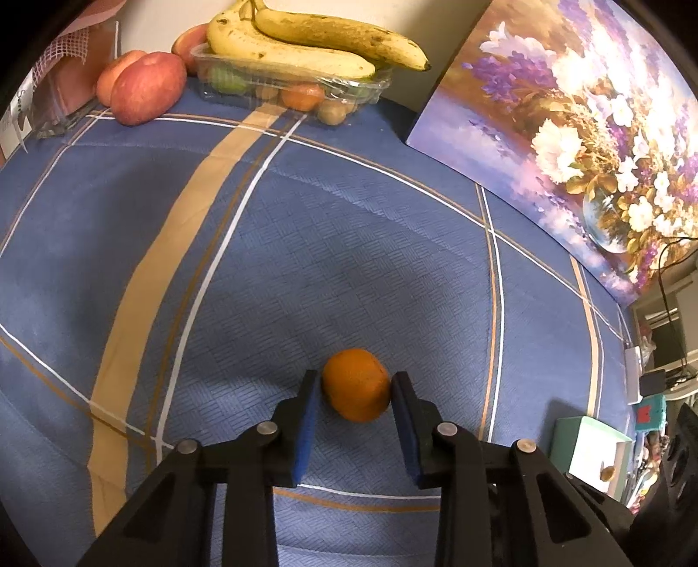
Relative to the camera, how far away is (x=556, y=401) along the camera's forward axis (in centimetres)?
18.9

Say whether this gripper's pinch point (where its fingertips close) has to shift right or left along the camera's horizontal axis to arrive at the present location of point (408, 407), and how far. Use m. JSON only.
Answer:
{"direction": "right", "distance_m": 0.020}

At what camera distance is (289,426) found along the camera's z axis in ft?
0.252

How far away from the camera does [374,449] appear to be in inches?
5.05

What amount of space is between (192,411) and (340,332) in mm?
87

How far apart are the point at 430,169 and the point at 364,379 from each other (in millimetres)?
210

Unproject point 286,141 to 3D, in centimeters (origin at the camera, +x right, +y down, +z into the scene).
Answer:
(-5.2, -12.9, 17.7)

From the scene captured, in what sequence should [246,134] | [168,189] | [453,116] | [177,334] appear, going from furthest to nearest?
1. [453,116]
2. [246,134]
3. [168,189]
4. [177,334]

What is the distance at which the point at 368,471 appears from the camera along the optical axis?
123 millimetres

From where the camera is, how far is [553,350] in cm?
20.4

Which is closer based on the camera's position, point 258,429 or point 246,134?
point 258,429

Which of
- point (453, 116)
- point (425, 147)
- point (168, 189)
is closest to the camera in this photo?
point (168, 189)

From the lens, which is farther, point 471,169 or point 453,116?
point 471,169

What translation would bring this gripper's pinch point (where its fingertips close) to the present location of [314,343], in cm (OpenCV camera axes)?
(-1.9, -1.6, 0.6)

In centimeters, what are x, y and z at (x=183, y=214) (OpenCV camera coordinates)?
(-10.2, -5.6, 13.2)

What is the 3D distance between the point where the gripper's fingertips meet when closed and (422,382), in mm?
47

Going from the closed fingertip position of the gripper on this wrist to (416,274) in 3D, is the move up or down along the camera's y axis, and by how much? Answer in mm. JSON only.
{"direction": "up", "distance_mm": 56}

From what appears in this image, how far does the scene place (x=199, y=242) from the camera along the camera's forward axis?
0.130 m

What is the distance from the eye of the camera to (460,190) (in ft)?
0.746

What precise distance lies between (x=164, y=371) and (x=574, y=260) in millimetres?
475

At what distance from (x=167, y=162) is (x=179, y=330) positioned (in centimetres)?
12.8

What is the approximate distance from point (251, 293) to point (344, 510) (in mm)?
126

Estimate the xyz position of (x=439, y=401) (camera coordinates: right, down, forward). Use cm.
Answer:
(5.2, 5.8, 14.9)

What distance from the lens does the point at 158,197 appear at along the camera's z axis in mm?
129

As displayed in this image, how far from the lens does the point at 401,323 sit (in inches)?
6.17

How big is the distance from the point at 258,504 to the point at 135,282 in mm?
131

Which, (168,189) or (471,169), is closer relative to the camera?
(168,189)
